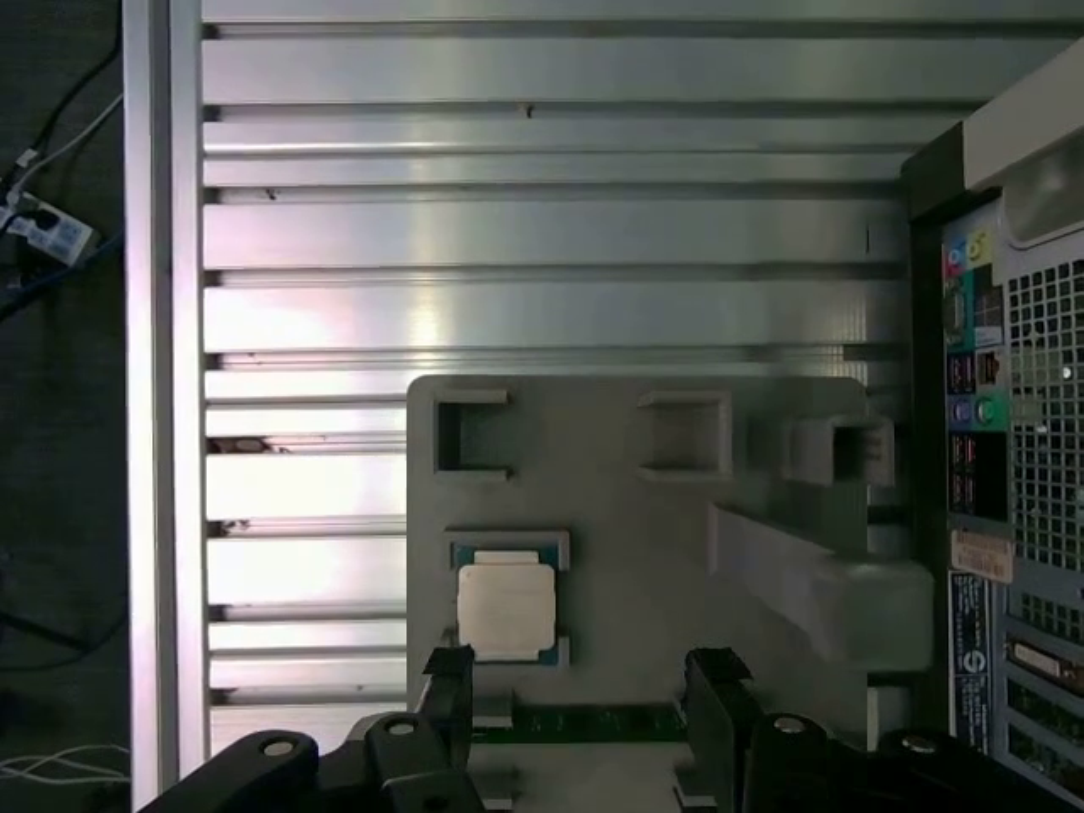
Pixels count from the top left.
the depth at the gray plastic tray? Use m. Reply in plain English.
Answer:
The distance between the lens and the gray plastic tray is 0.312 meters.
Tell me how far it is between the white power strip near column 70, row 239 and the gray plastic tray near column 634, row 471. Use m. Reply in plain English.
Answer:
The gray plastic tray near column 634, row 471 lies at a distance from the white power strip near column 70, row 239 of about 1.170 meters.
